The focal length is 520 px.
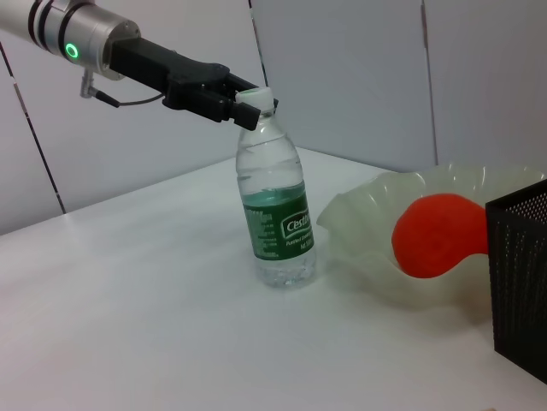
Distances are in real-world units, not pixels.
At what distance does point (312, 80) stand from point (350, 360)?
0.548 m

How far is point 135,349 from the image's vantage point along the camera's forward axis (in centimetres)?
44.9

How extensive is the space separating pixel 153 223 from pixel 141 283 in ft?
0.597

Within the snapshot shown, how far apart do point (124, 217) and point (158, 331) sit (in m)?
0.348

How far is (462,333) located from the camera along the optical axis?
1.250 feet

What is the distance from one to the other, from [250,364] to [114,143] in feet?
1.941

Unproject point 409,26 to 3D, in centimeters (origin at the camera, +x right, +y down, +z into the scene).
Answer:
(15.2, -20.9, 60.7)

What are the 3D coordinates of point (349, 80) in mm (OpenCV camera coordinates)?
(101, -180, 744)

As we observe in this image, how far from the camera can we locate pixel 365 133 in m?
0.758

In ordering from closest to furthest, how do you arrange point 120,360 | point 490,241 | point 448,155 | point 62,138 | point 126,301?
1. point 490,241
2. point 120,360
3. point 126,301
4. point 448,155
5. point 62,138

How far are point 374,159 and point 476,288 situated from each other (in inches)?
15.43

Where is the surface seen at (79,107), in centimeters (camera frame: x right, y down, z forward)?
(-32.1, -16.0, 84.0)

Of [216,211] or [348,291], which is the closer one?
[348,291]

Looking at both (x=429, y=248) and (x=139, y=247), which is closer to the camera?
(x=429, y=248)

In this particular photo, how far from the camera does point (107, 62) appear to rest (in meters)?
0.459

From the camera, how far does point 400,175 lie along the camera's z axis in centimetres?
54.9

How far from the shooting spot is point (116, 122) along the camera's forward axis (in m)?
0.872

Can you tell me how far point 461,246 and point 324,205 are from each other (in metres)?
0.270

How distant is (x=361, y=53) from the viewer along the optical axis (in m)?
0.701

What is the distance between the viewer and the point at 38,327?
52.1 centimetres

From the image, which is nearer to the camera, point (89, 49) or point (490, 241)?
point (490, 241)

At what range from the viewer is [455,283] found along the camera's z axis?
380 millimetres

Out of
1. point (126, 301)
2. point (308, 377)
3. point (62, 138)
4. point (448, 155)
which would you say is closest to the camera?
point (308, 377)
